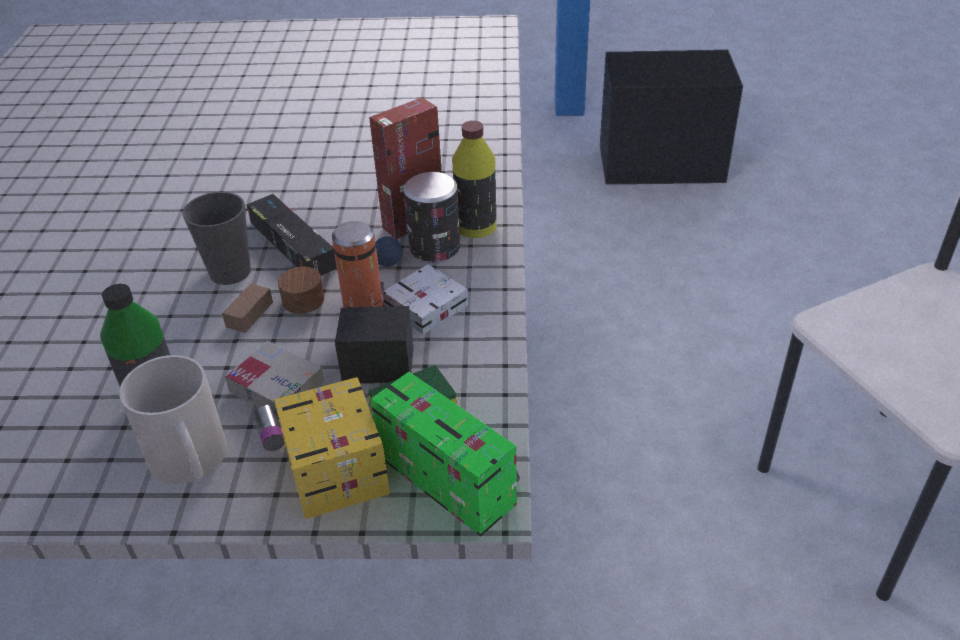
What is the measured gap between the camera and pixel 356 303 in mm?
1204

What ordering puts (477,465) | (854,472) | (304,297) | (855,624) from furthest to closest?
(854,472)
(855,624)
(304,297)
(477,465)

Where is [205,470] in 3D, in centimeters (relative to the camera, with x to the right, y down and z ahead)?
(-30.8, 16.9, 104.0)

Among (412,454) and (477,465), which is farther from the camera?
(412,454)

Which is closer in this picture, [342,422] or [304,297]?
[342,422]

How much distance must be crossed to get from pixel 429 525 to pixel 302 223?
0.549 metres

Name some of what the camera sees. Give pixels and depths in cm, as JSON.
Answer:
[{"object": "box", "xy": [403, 156], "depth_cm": 129.5}, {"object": "ball", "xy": [388, 251], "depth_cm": 129.3}]

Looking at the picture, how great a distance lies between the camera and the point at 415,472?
1006mm

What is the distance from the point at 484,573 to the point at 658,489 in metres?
0.458

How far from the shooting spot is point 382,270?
1317mm

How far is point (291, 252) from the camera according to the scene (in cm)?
131.6

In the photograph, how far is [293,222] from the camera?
1.349 metres

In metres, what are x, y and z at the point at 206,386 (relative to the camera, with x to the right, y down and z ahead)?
(-0.296, 0.072, 1.003)

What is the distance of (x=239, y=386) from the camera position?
1118mm

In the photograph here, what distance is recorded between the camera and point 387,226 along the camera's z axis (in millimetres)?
1375

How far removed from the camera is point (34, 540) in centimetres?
98.4

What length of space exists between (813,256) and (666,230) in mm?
443

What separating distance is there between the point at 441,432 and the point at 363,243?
0.999ft
